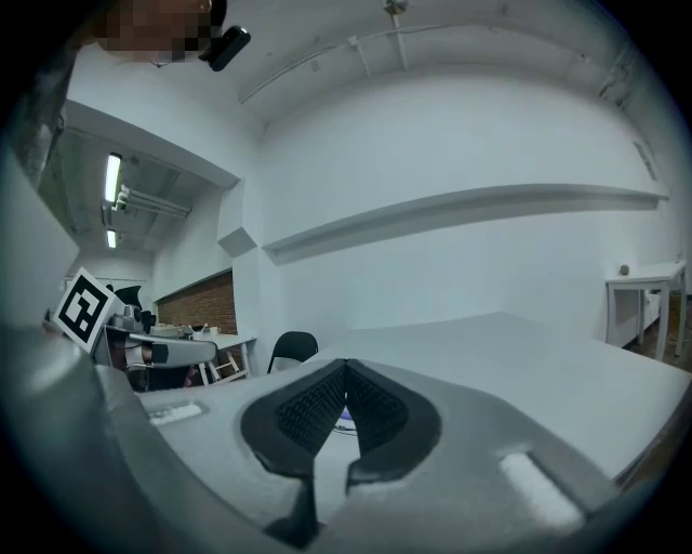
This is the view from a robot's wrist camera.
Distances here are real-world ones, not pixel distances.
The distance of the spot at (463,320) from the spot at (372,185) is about 38 inches.
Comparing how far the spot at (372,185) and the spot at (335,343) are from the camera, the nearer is the spot at (335,343).
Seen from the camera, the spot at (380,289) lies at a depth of 41 inches.
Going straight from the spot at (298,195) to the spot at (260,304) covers 35 inches.
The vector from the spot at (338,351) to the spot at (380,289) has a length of 19 inches.
